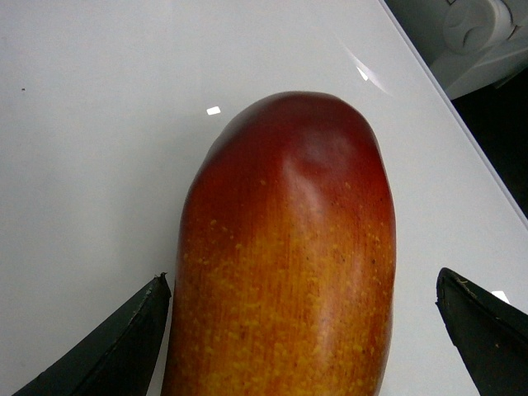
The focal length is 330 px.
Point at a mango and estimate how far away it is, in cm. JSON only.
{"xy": [288, 263], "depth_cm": 6.8}
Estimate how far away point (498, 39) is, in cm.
18.6
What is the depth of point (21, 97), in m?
0.124
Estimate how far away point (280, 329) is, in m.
0.065
